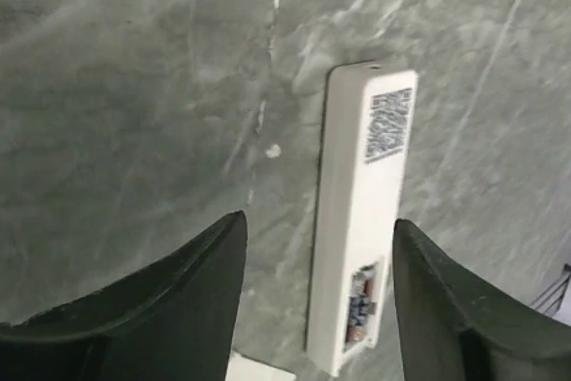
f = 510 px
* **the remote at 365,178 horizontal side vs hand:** right
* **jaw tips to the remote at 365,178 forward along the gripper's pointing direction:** 4.6 cm
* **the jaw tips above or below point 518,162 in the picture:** below
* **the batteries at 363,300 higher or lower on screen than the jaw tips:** lower
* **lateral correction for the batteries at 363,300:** 1.7 cm right
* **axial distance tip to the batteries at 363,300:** 2.5 cm
